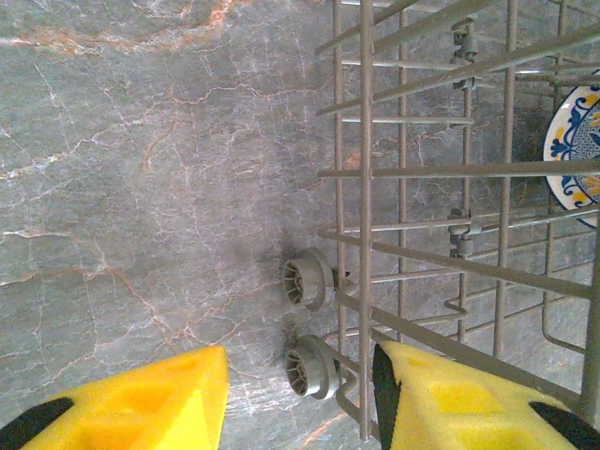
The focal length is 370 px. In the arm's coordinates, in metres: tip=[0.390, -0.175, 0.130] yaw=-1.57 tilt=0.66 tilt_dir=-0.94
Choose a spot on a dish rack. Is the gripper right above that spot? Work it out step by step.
Dish rack: pixel (320, 283)
Where the gripper would land: (185, 278)
Error right in the image ≈ 0.063 m
Error up in the image ≈ -0.004 m
Image right, in the arm's axes = (cos(yaw), sin(yaw)) = (cos(-1.57), sin(-1.57)) = (0.001, -1.000)
Image up, in the arm's axes = (-sin(yaw), cos(yaw)) = (1.000, 0.001)
Move = error right * image right + error up * image up = 0.063 * (0.001, -1.000) + (-0.004) * (1.000, 0.001) = (-0.004, -0.063) m
Target = tip + move = (0.390, -0.175) + (-0.004, -0.063) = (0.386, -0.238) m
Length of the move = sqrt((-0.004)^2 + (-0.063)^2) = 0.063 m
Lined up (within 0.02 m)? 0.063 >= 0.02, so no
